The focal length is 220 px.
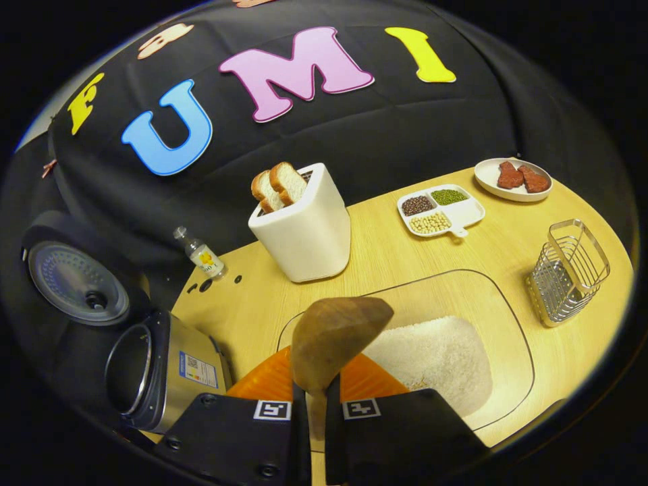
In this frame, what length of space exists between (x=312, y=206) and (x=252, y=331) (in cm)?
28.2

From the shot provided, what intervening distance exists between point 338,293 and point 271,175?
244mm

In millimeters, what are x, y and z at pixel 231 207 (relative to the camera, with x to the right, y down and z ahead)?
(-283, -126, 622)

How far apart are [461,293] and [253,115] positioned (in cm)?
63.8

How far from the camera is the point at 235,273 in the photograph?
563 millimetres

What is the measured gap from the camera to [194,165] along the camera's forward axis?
0.52 meters

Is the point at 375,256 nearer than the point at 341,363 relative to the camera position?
No

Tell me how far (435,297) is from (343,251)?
6.93 inches

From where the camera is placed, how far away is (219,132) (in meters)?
0.48

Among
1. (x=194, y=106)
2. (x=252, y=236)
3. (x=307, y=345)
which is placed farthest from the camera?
(x=252, y=236)

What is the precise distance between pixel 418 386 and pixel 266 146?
2.133 feet

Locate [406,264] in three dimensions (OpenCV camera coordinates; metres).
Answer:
(0.137, 0.039, 0.342)

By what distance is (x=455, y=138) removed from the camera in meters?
0.55

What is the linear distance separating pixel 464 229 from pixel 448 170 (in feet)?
1.44

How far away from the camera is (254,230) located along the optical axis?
0.33 metres

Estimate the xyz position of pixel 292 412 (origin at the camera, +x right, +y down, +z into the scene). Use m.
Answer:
(-0.011, 0.073, 0.058)

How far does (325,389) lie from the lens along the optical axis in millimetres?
79

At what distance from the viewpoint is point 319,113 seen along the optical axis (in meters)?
0.49

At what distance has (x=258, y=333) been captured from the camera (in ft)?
1.17

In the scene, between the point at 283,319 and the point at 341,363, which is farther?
the point at 283,319

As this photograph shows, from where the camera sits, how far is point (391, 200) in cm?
51.7

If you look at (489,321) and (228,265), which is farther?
(228,265)

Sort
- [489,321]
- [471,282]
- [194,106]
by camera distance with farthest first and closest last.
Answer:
[194,106] → [471,282] → [489,321]
